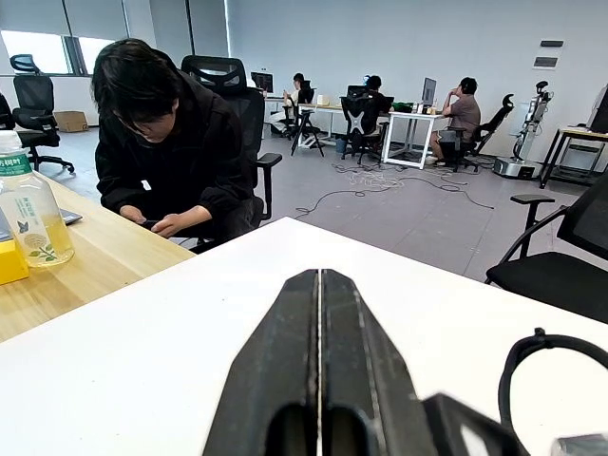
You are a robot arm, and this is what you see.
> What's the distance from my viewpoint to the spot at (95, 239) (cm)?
~55.7 centimetres.
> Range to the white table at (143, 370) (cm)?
~29.6 centimetres.
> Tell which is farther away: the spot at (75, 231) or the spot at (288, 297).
The spot at (75, 231).
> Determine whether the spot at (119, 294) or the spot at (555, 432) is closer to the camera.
The spot at (555, 432).
